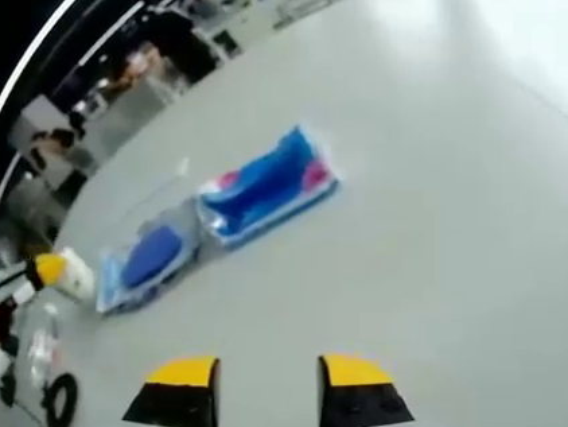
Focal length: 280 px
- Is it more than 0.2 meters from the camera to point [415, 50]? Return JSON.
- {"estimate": true}
